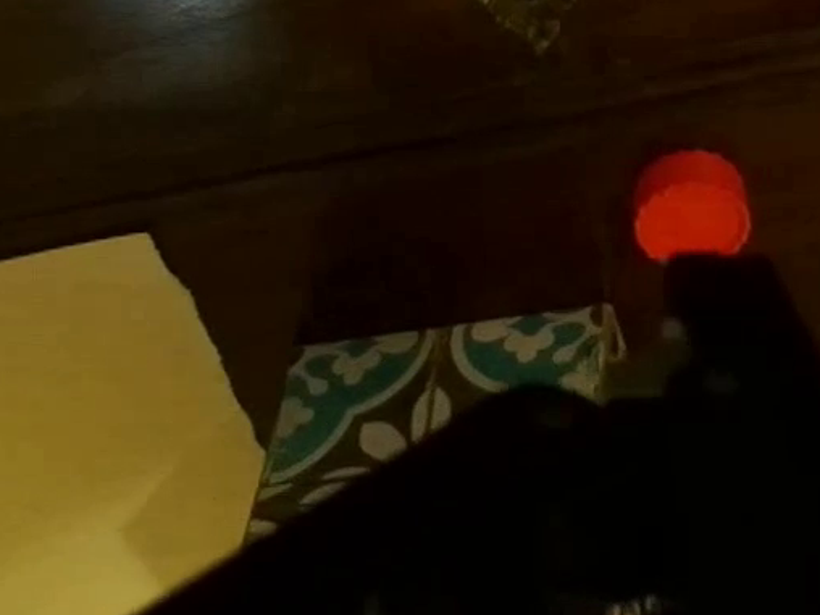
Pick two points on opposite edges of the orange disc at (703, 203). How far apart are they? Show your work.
Real size ≈ 3.2 cm
Edges: (633, 210), (747, 199)
Apparent size = sqrt((747 - 633)^2 + (210 - 199)^2) = 115 px
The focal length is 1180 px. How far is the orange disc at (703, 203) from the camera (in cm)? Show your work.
Distance = focal length * real size / apparent size = 1180 * 3.2 / 115 = 32.8 cm
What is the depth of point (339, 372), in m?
0.385
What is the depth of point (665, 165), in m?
0.337
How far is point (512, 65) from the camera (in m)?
0.324
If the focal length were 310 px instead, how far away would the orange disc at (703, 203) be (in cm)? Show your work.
Distance = focal length * real size / apparent size = 310 * 3.2 / 115 = 8.6 cm
